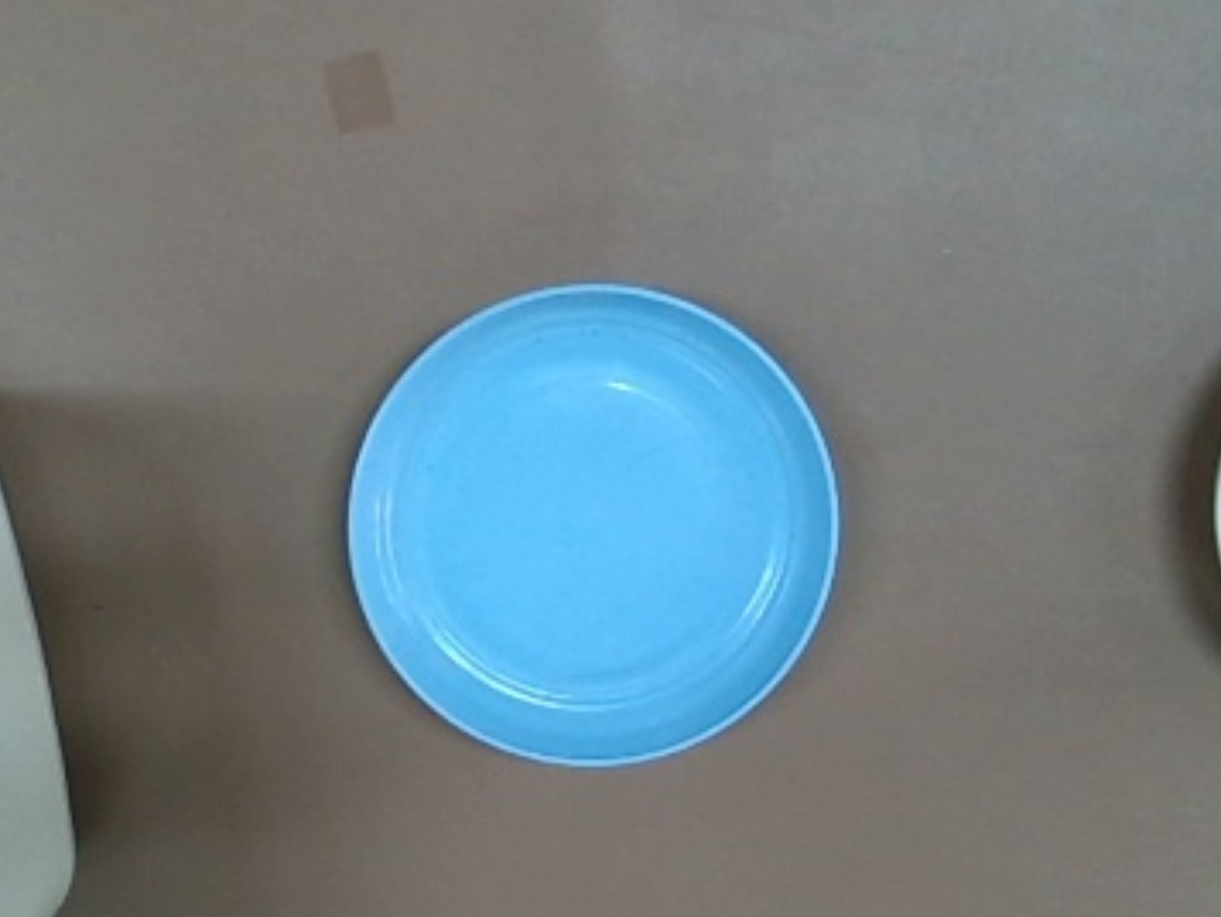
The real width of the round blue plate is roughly 20 centimetres.
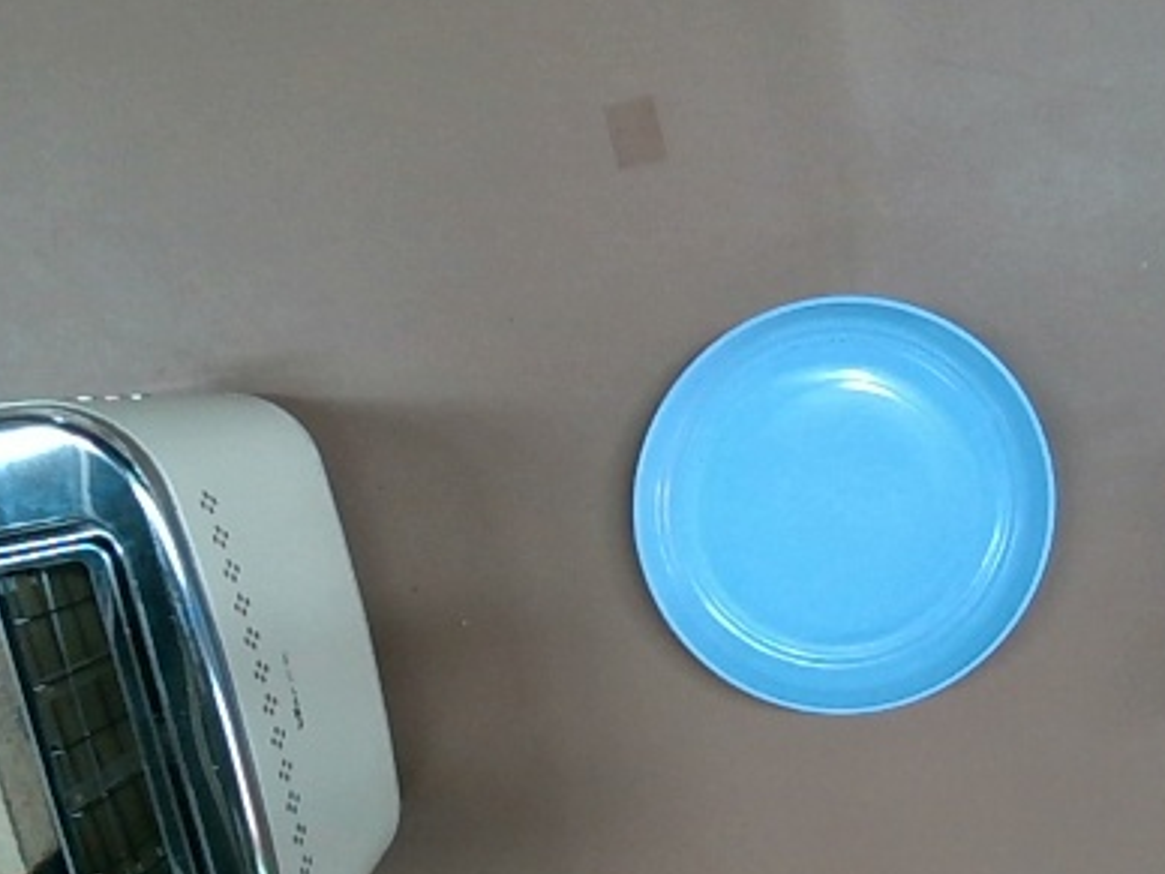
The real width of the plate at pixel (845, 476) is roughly 20 centimetres.
